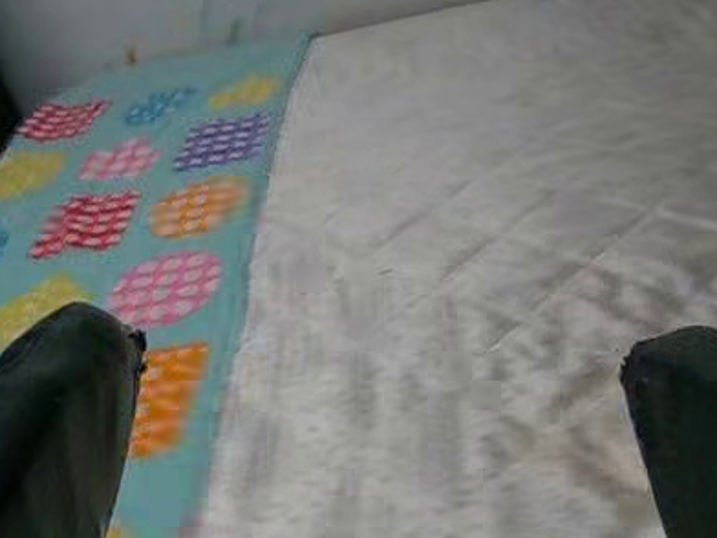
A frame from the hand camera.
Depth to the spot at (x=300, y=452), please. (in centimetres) 57.3 centimetres
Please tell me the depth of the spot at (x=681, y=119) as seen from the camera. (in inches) 34.2 inches
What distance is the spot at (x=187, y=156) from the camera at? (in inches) 41.5 inches
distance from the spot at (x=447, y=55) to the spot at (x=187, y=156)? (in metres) 0.430 metres
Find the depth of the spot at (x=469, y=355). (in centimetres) 62.2 centimetres
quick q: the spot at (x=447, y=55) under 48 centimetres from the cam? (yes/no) no
